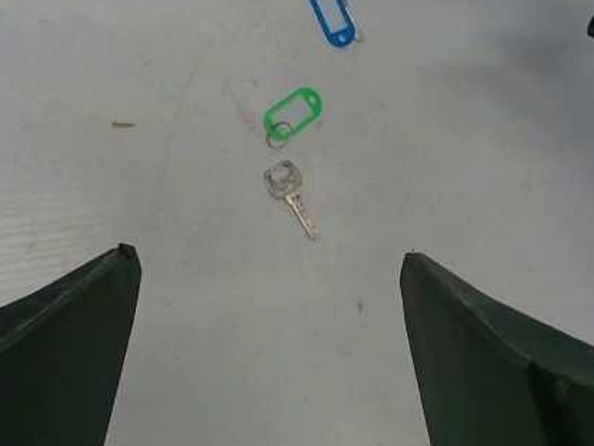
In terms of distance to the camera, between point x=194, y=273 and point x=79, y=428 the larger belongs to point x=194, y=273.
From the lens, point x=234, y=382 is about 0.322 metres away.
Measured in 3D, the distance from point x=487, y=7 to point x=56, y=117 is 0.368 metres.
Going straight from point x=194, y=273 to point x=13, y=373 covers 0.236 metres.
